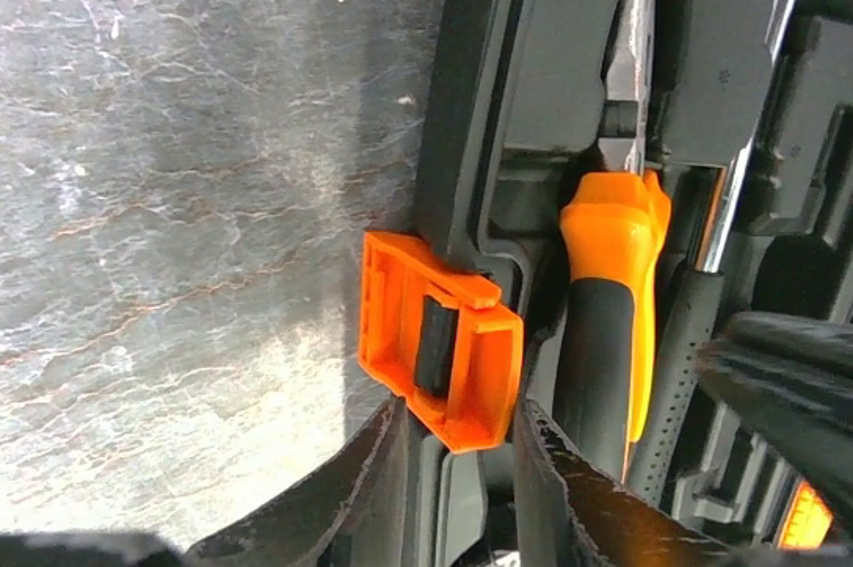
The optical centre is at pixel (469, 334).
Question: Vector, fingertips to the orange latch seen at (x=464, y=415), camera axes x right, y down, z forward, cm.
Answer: [0.1, -0.1, -0.3]

